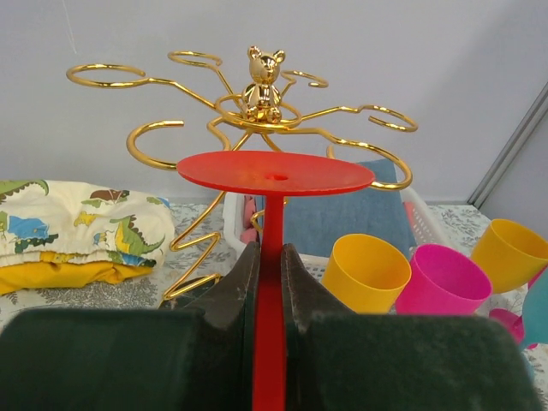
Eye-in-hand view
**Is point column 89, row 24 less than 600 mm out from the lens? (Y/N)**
Y.

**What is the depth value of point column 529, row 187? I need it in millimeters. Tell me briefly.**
The distance from the camera to point column 529, row 187 is 812 mm.

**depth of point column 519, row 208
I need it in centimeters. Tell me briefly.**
In this image, the depth of point column 519, row 208 is roughly 83.5 cm.

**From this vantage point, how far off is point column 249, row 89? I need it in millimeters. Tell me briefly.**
The distance between the lens and point column 249, row 89 is 240 mm.

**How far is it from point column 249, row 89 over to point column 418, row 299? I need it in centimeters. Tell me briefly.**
The 3D distance between point column 249, row 89 and point column 418, row 299 comes to 27.3 cm.

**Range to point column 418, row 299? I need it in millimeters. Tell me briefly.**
The estimated depth of point column 418, row 299 from the camera is 351 mm.

